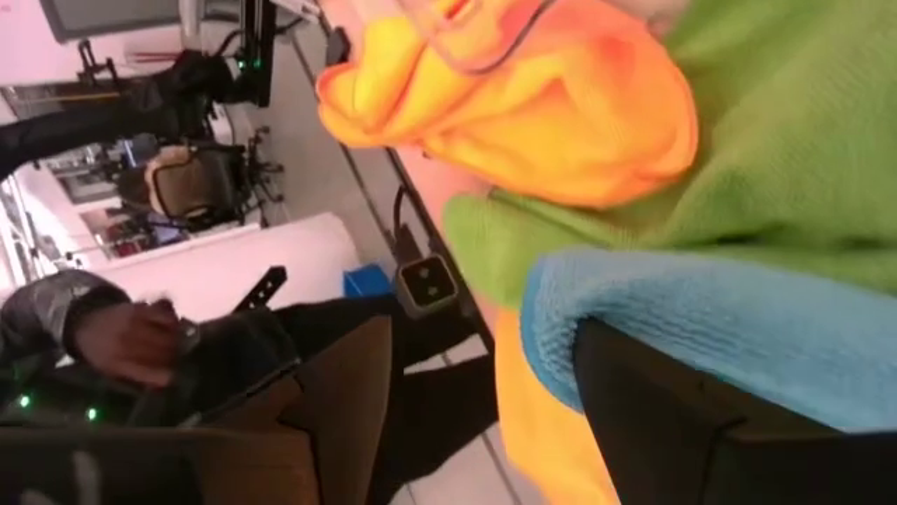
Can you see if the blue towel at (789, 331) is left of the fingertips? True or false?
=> false
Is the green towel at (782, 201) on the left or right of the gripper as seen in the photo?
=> right
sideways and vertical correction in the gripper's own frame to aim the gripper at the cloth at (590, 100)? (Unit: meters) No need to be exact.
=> right by 0.06 m, then up by 0.05 m
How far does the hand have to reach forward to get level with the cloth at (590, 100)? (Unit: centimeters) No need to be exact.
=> 13 cm
